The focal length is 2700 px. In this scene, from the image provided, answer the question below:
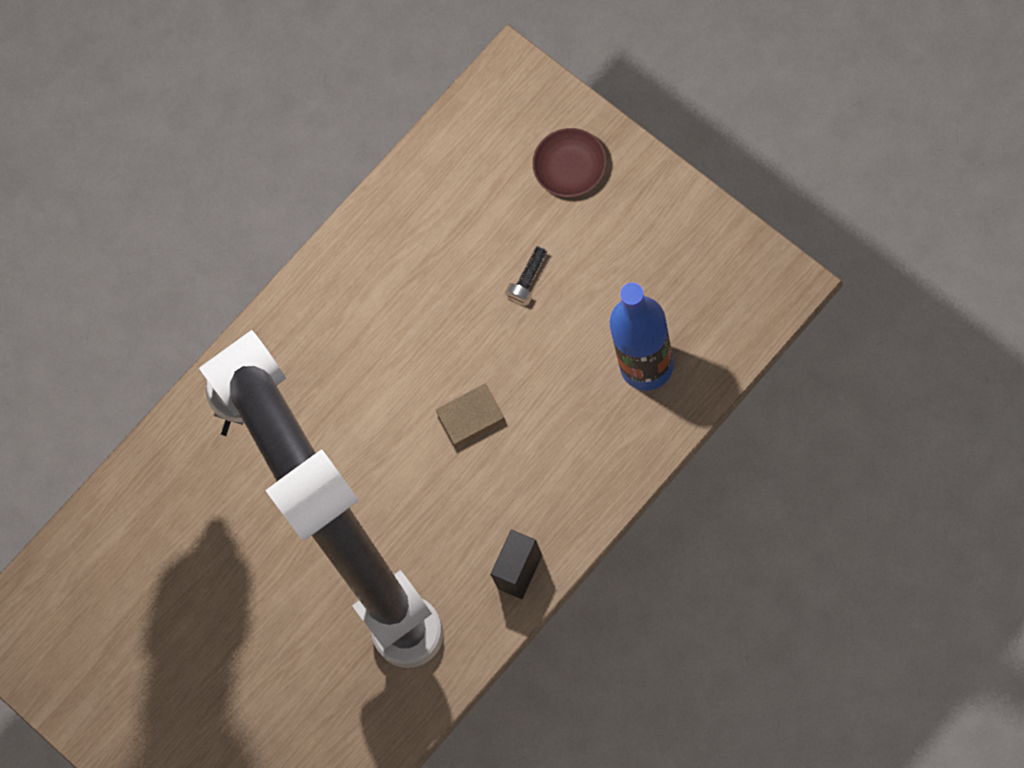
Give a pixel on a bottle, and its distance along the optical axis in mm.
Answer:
(641, 339), 3580 mm

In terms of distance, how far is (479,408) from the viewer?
12.353ft

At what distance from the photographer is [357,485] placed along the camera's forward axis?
12.387 feet

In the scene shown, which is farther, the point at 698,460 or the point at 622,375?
the point at 698,460

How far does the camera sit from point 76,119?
489.3cm

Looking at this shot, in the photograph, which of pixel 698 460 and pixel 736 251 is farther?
pixel 698 460

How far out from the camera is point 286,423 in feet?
10.357

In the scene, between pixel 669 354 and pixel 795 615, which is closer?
pixel 669 354

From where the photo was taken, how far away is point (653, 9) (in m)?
4.831

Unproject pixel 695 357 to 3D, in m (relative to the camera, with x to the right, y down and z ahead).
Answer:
(0.257, -0.037, 3.777)

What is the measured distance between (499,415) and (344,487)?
0.728 metres

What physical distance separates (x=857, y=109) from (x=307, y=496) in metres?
1.974

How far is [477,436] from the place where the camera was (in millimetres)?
3773

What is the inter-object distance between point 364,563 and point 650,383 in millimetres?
631

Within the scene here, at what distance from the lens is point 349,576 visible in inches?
130.20

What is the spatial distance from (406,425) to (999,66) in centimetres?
149.8

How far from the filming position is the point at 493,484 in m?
3.754

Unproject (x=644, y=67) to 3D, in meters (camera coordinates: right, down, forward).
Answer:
(0.236, -0.563, 4.799)
